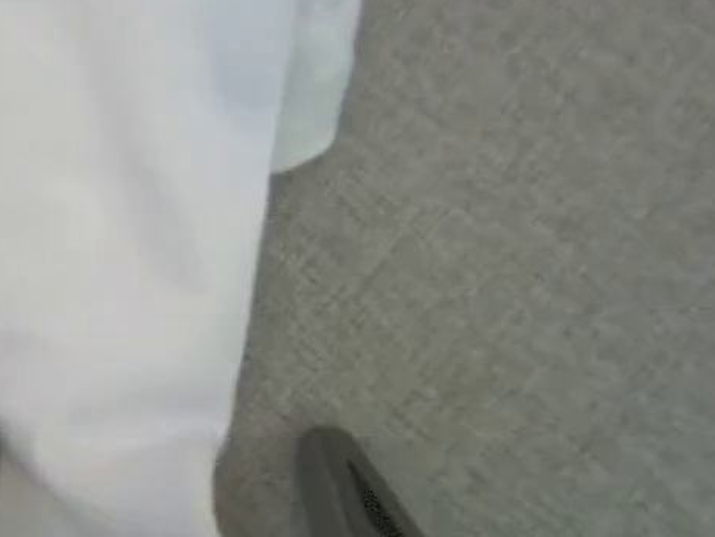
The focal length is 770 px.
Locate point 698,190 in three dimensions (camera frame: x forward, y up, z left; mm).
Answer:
(119, 9, -43)

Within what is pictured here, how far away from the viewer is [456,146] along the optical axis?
0.380 ft

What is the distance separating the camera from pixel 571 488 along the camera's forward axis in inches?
4.10

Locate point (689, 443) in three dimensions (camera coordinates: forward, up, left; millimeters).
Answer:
(108, -22, -40)

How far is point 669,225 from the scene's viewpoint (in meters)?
0.117

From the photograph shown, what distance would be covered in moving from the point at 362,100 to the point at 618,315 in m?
0.044

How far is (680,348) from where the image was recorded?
0.366 feet

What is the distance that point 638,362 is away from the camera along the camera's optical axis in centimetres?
11.0

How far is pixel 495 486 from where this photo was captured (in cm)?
10.3

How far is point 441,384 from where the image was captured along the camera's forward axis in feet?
0.346

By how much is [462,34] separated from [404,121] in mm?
16

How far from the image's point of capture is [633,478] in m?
0.106

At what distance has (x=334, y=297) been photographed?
106 millimetres

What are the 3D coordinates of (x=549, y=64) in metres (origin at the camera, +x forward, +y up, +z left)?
(0.122, 0.027, -0.025)
